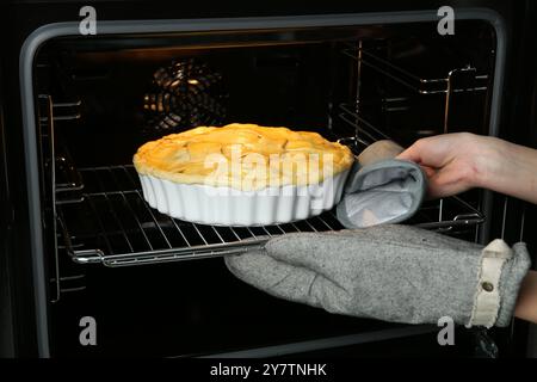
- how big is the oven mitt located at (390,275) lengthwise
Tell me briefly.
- About 0.30 m, I think.
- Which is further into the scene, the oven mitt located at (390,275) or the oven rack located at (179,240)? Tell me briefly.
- That would be the oven rack.
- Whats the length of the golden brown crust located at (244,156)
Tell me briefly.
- Around 0.24 m long.
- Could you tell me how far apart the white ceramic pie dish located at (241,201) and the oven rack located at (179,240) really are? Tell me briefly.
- About 0.20 m.
